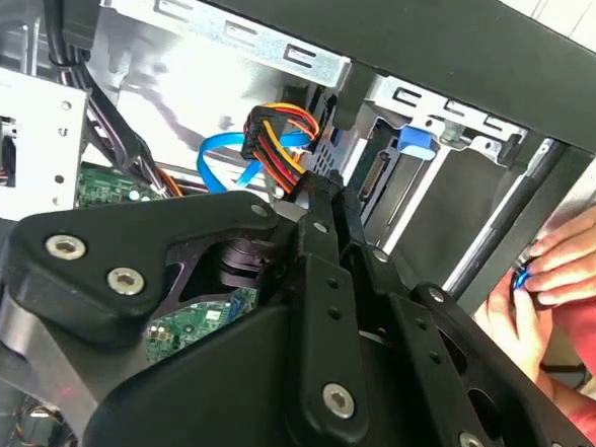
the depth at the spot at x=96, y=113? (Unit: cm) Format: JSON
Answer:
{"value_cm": 17.8}
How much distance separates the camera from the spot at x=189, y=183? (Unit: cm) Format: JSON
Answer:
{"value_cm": 33.8}
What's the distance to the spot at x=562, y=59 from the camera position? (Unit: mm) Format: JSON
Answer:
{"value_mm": 161}
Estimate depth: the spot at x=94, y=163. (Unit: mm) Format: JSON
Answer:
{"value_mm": 309}
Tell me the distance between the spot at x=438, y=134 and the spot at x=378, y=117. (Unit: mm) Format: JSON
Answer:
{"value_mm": 28}
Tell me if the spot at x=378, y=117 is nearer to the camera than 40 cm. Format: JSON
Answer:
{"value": true}
